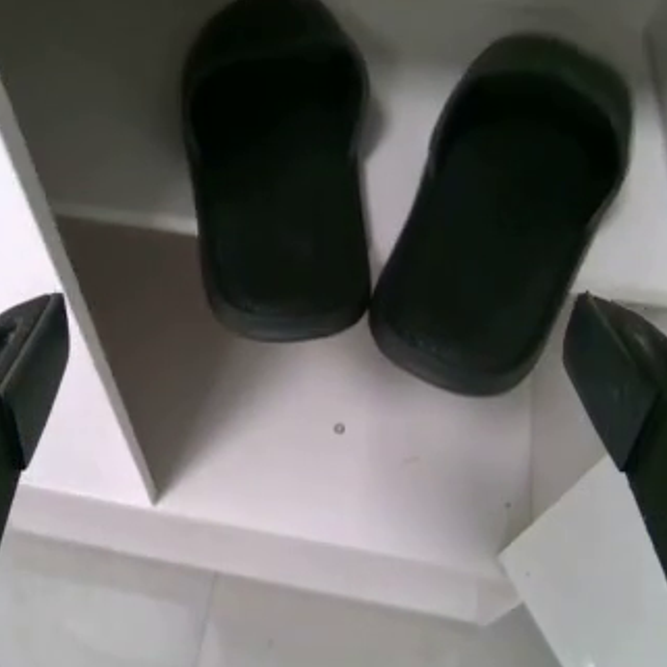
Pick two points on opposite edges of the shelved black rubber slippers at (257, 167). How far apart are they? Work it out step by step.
True size ~ 7.4 cm
Endpoints: (190, 167), (358, 167)
Apparent size = 358 - 190 = 168 px
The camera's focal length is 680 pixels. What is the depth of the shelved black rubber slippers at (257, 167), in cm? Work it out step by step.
Depth = focal length * true size / apparent size = 680 * 7.4 / 168 = 30.0 cm
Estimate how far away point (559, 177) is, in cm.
28.4
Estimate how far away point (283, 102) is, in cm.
31.4
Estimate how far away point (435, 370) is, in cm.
25.8
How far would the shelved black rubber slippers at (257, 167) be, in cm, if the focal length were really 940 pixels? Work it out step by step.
Depth = focal length * true size / apparent size = 940 * 7.4 / 168 = 41.4 cm
